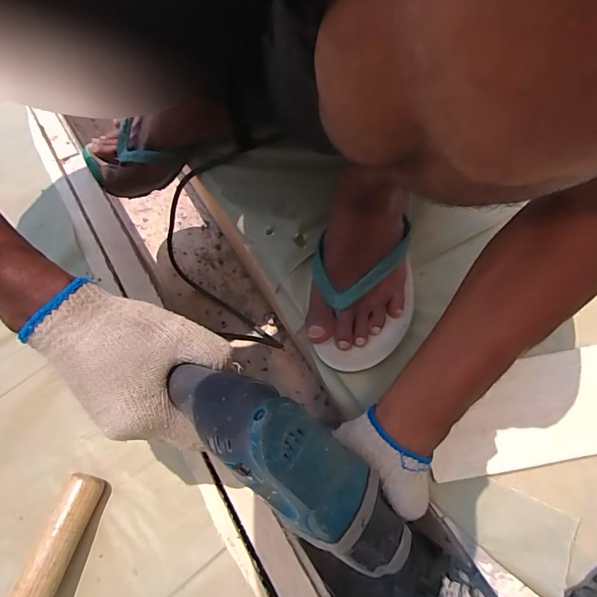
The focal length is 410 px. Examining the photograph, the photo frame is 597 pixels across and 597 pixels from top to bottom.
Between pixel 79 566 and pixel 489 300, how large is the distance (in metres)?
0.43

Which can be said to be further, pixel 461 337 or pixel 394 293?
pixel 394 293

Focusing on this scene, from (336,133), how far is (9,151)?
0.57m

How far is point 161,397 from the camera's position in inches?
10.93

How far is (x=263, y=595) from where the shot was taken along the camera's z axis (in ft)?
1.20

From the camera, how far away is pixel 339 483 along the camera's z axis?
0.982 feet

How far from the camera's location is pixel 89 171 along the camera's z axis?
1.801 ft

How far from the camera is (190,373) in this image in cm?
28.9

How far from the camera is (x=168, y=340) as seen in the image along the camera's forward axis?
0.28 m

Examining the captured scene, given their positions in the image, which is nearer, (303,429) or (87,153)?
(303,429)

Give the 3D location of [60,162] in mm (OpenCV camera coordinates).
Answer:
(-324, -185, 549)

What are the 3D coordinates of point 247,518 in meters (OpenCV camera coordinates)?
(-0.050, 0.214, 0.396)

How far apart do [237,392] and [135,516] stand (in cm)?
22.1

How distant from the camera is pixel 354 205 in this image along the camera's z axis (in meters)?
0.44

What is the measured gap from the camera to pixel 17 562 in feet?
1.22

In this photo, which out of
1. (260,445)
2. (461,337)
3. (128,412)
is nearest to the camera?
(260,445)

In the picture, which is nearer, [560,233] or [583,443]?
[560,233]

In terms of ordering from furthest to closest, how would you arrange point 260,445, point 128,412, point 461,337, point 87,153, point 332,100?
point 87,153 > point 461,337 > point 128,412 > point 260,445 > point 332,100

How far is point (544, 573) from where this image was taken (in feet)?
1.17

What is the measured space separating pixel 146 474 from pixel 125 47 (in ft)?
1.49

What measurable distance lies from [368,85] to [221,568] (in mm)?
408

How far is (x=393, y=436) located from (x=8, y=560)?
0.37m

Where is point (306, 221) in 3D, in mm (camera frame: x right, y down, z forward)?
(9, -95, 495)
